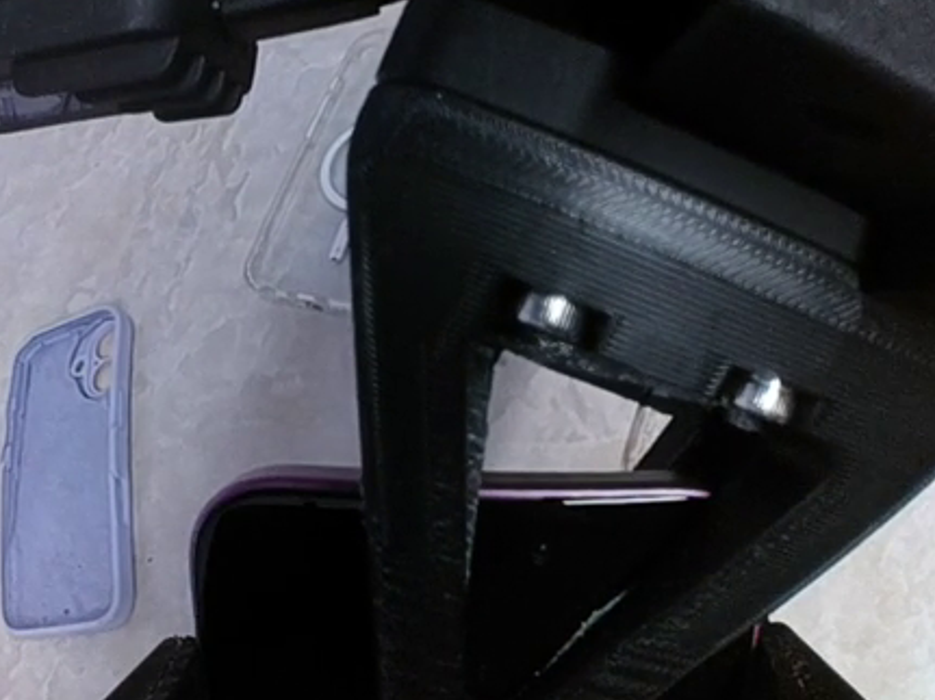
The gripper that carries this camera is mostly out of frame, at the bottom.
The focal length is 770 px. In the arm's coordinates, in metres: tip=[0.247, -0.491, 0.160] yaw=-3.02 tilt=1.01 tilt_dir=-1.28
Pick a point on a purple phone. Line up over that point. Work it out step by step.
Purple phone: at (276, 644)
Going straight down, the gripper lands at: (471, 677)
Error right in the image: about -0.021 m
Error up in the image: about 0.004 m
Image right, in the arm's axes = (cos(yaw), sin(yaw)) = (cos(-3.02), sin(-3.02)) = (-0.993, -0.121)
Image up, in the arm's axes = (-sin(yaw), cos(yaw)) = (0.121, -0.993)
Move = error right * image right + error up * image up = -0.021 * (-0.993, -0.121) + 0.004 * (0.121, -0.993) = (0.021, -0.001) m
Goal = tip + move = (0.247, -0.491) + (0.021, -0.001) = (0.268, -0.492) m
Distance to move = sqrt(0.021^2 + (-0.001)^2) = 0.021 m
Lined up before the move (within 0.02 m)? 0.021 >= 0.02, so no
